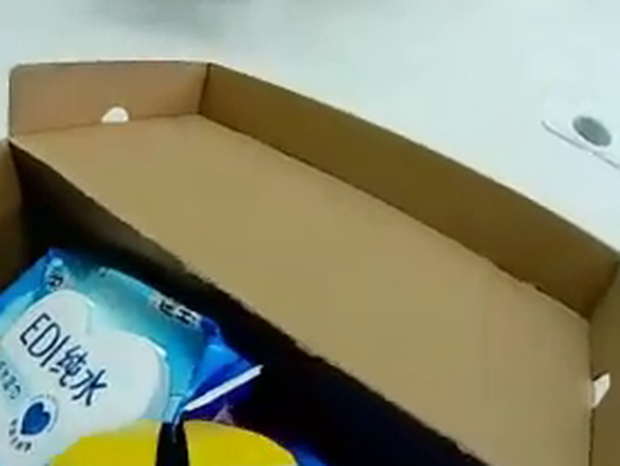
How far from the camera would you say the surface at (227,296) is? Round it. Reply in plain English.
Answer: Roughly 0.15 m.
Please identify which of the blue soft pack at (54,384) and the open shoe box at (417,290) is nearest the camera. Reply in plain English.
Answer: The blue soft pack is closer to the camera.
When you look at this picture and think about how far things are from the camera, which would you say is nearer, the surface at (477,193) or the surface at (133,218)? Reply in plain English.
Answer: Should be the surface at (133,218).
For the surface at (426,153) and the surface at (63,440), whose distance to the camera is larger? Reply in plain English.
Answer: I'd go with the surface at (426,153).
Tell me how far into the scene the surface at (296,359) sits, measured from the camera. Round it. Reply in plain English.
Answer: Its depth is about 0.14 m.
Camera-to-surface at (379,402) range? Round it. Reply in plain English.
Answer: Looks like 0.13 m.
How far is the open shoe box at (417,290) located from the blue soft pack at (54,384)? Round it. Reply in plain English.
Answer: About 0.14 m, straight-line.
Estimate the real-world distance between the surface at (133,218) and the surface at (379,402). Round it. Reply in plain English.
Answer: Somewhere around 0.11 m.
